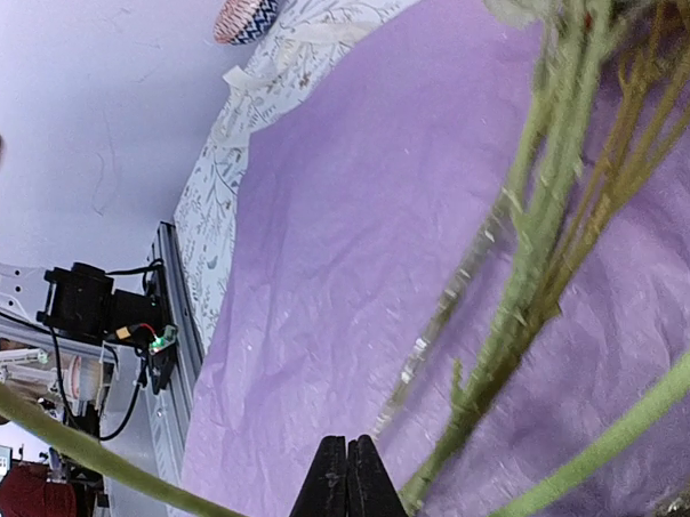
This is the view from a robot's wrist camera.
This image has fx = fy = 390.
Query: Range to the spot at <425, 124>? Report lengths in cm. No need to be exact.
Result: about 18 centimetres
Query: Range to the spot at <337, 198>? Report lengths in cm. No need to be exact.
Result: about 22 centimetres
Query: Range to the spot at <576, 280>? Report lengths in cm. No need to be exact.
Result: about 11 centimetres
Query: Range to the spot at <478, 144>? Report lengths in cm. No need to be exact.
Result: about 16 centimetres
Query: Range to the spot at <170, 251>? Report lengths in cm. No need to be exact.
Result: about 51 centimetres
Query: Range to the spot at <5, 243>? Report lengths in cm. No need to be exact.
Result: about 49 centimetres
